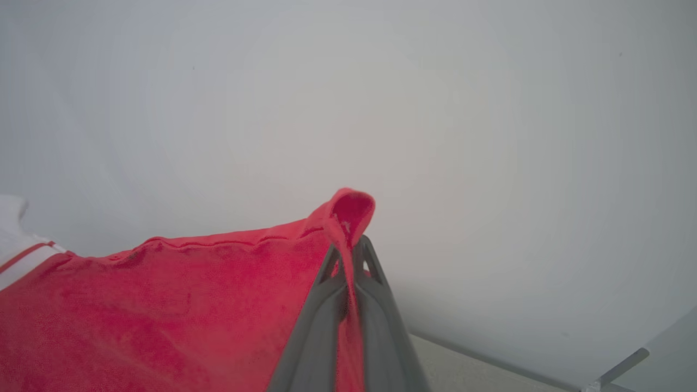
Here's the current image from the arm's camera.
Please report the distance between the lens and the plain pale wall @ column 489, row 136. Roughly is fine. Around 31 centimetres
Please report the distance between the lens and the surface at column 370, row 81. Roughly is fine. Around 31 centimetres
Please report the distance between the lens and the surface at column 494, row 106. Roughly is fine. Around 29 centimetres
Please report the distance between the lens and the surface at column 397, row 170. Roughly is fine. Around 37 centimetres
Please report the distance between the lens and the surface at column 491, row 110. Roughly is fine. Around 29 centimetres
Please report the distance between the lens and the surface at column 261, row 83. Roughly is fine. Around 36 centimetres
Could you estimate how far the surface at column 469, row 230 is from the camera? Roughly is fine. Around 39 centimetres
